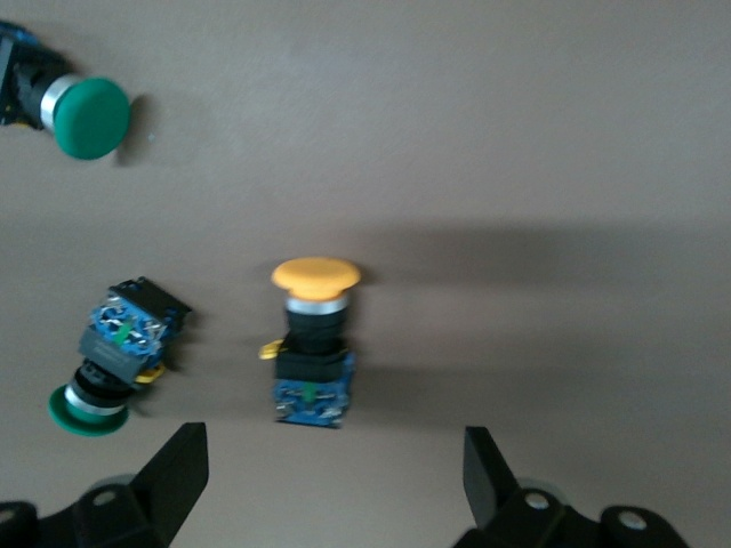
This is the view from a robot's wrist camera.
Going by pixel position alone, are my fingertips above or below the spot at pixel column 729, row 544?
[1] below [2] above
2
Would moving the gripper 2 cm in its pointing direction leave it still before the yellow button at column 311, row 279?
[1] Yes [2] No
1
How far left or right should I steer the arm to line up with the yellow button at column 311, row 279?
Left: 1.4 cm.
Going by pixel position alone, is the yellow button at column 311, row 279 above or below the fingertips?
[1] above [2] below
1
